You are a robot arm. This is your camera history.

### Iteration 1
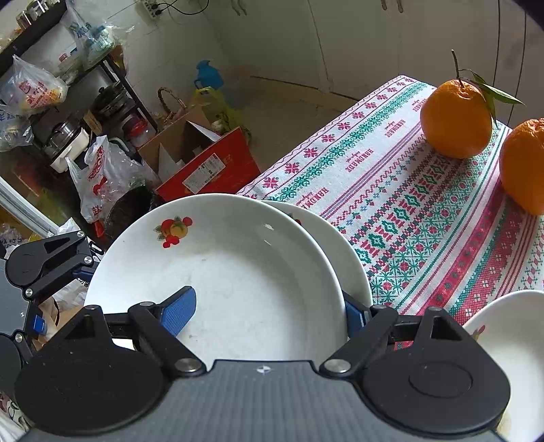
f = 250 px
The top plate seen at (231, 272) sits 6.7 in from the camera.
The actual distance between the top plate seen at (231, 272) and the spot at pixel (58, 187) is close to 55.3 in.
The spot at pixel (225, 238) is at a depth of 6.9 in.
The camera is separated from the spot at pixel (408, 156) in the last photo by 8.7 in.

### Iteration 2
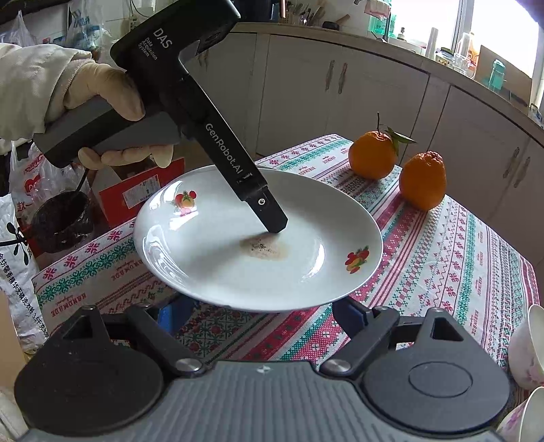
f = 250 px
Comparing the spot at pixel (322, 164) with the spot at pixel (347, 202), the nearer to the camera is the spot at pixel (347, 202).
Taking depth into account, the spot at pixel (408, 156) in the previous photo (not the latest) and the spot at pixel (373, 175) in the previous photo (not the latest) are 1.9 in apart.
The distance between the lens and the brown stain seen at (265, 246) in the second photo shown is 7.0 in.
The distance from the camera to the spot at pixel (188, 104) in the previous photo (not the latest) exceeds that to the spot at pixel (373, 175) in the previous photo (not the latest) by 36.3 in.
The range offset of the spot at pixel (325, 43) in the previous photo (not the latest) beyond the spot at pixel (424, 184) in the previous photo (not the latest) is 25.8 in.
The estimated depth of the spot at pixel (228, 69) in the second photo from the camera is 47.1 in.
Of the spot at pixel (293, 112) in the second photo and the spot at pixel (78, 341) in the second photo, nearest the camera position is the spot at pixel (78, 341) in the second photo.
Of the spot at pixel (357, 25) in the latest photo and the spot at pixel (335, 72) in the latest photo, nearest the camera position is the spot at pixel (335, 72) in the latest photo.
